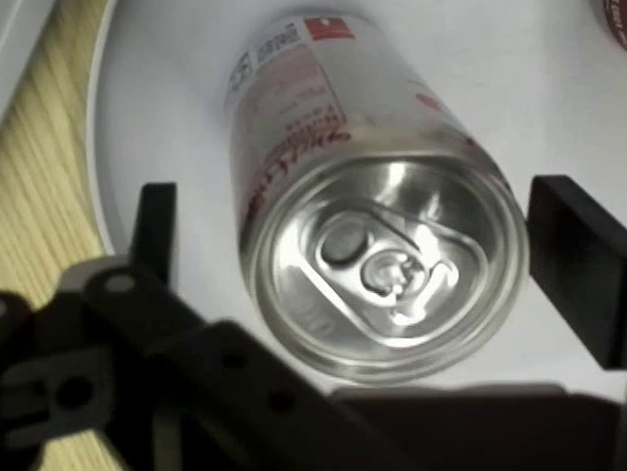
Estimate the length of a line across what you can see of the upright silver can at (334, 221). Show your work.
Real size ≈ 5.5 cm
Edge pixels: (251, 296), (453, 117)
Apparent size = √((453 - 251)² + (296 - 117)²) = 270 px
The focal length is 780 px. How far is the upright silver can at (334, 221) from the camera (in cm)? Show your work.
Depth = focal length · real size / apparent size = 780 · 5.5 / 270 = 15.9 cm
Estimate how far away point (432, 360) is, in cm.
15.7
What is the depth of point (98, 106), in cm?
23.1
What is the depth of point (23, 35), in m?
0.220
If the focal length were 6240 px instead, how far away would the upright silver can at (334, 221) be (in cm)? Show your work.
Depth = focal length · real size / apparent size = 6240 · 5.5 / 270 = 127.1 cm
